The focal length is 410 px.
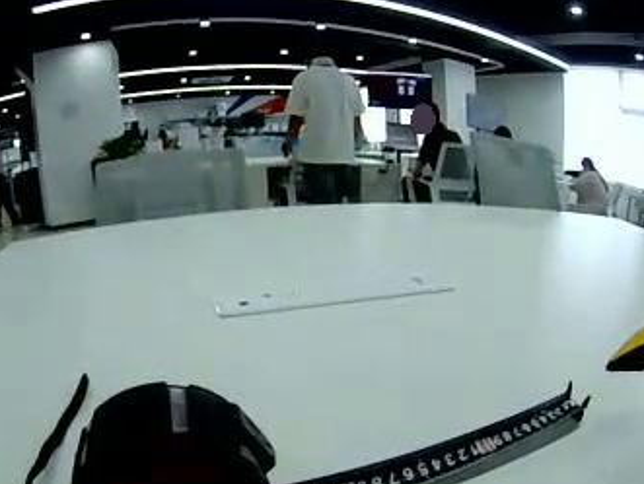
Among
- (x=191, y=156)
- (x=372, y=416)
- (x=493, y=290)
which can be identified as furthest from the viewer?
(x=191, y=156)

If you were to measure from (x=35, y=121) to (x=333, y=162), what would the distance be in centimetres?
435.7

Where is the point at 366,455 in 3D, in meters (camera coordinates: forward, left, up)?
(0.224, -0.031, -0.126)

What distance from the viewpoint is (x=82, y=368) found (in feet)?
0.98

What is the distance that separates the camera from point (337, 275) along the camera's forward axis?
21.13 inches

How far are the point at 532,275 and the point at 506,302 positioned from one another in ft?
0.49

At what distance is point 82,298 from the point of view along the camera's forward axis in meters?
0.45

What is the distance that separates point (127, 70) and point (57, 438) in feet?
21.93

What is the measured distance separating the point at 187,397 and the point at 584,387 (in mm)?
330

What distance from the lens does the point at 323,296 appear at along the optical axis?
468 millimetres

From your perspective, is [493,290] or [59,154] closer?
[493,290]

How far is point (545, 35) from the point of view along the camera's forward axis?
470.3 centimetres

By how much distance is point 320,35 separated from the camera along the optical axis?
242.53 inches

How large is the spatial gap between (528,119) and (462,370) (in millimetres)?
7286

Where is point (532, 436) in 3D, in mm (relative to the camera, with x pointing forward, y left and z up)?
(225, -145, -118)

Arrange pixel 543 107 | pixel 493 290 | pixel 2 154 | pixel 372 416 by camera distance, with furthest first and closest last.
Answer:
1. pixel 543 107
2. pixel 2 154
3. pixel 493 290
4. pixel 372 416

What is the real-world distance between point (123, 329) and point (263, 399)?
0.618 feet

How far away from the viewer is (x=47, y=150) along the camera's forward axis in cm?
463.2

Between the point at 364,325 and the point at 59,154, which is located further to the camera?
the point at 59,154

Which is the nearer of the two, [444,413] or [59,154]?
[444,413]

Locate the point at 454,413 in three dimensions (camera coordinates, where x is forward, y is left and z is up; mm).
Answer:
(266, -99, -117)

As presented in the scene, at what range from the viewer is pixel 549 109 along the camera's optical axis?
19.437 feet

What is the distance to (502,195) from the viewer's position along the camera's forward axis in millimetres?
1432
